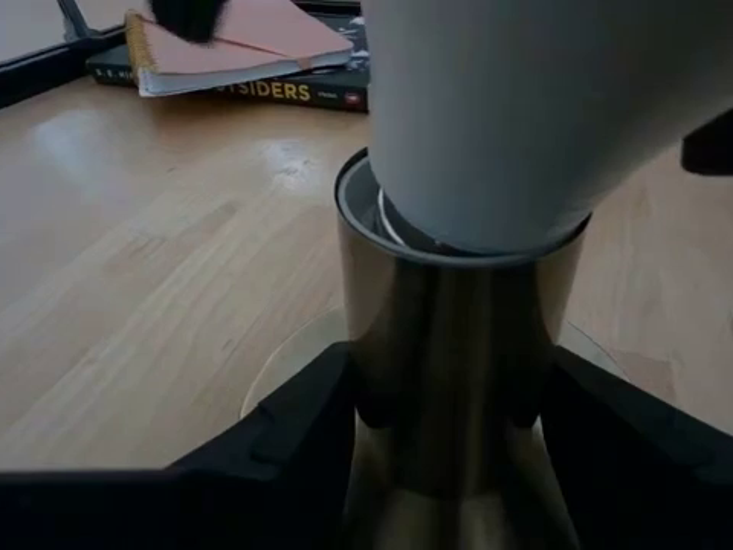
depth difference (point (242, 86) farther than point (55, 191)) = 2.9 inches.
line length point (242, 86) to point (587, 145) = 12.0 inches.
measured depth of point (109, 118) = 12.5 inches.
point (587, 145) distance from lens = 2.1 inches.
